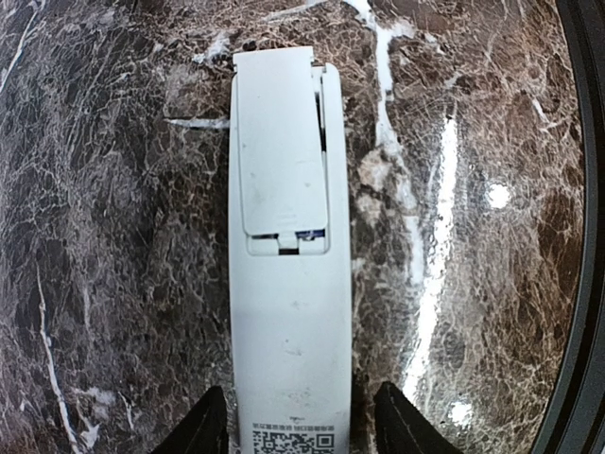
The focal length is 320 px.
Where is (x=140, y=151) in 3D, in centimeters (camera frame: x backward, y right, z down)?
(-12.2, -6.4, -3.2)

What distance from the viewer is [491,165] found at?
10.7 cm

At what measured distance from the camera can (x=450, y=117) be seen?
4.33 inches

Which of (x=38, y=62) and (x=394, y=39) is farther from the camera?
(x=38, y=62)

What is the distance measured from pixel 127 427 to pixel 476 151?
0.186m

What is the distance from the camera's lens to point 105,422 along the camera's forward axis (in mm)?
114

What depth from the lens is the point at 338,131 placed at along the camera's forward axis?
0.300ft

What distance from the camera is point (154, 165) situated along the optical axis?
4.73 inches

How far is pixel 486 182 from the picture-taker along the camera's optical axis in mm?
107

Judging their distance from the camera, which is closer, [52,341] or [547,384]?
[547,384]

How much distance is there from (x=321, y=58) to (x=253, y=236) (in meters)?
0.078

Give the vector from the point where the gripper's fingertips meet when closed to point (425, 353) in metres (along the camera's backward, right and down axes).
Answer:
(-0.012, 0.045, -0.009)

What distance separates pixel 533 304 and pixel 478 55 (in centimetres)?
10.5

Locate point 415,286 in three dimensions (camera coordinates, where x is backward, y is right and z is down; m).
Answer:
(-0.107, 0.042, 0.020)

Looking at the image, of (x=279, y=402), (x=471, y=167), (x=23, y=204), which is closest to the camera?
(x=279, y=402)

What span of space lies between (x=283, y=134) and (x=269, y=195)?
0.061 ft

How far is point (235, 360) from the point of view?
0.294ft

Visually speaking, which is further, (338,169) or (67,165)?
(67,165)

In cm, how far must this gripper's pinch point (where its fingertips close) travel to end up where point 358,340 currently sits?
2.9

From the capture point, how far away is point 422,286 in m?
0.106

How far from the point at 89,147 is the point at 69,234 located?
4.1 centimetres

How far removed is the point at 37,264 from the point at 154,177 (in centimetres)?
8.0

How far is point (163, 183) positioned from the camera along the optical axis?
11.9 centimetres

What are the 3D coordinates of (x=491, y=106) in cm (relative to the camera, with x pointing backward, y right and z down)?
(-10.8, 8.0, -4.9)

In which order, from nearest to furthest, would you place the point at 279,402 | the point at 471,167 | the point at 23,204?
the point at 279,402 < the point at 471,167 < the point at 23,204

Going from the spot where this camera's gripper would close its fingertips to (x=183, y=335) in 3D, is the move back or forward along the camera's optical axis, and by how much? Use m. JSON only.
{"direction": "forward", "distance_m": 0.021}

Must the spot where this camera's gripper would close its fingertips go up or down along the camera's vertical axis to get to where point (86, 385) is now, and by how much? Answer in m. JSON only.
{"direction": "down", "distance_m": 0.018}
